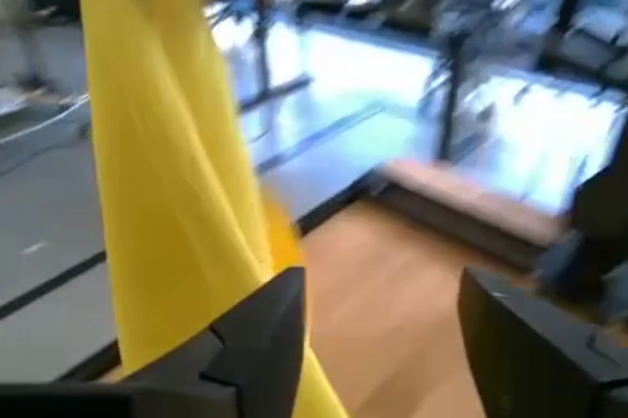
Along the line the hand is pointing, how far ahead of the fingertips does the yellow towel near (158,178) lie? Roughly is fine. Write numbers in words. -> Four centimetres
Which way must you shift to be aligned with the yellow towel near (158,178): left or right? -> Left
